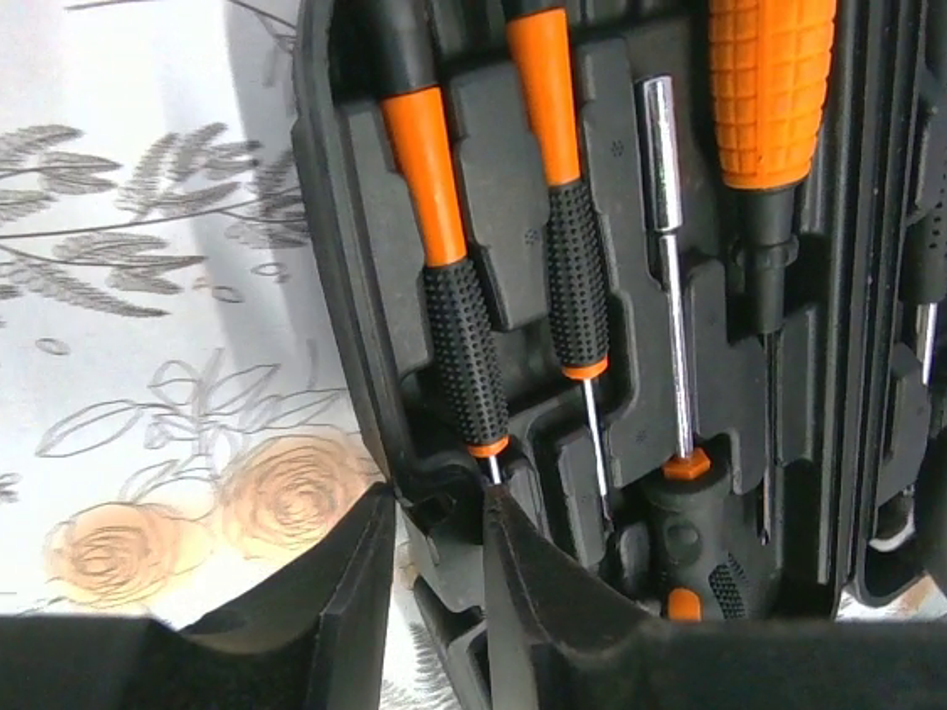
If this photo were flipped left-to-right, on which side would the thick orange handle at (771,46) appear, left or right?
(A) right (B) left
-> (B)
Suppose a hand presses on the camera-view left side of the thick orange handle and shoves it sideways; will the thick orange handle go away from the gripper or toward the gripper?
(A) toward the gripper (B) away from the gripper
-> (B)
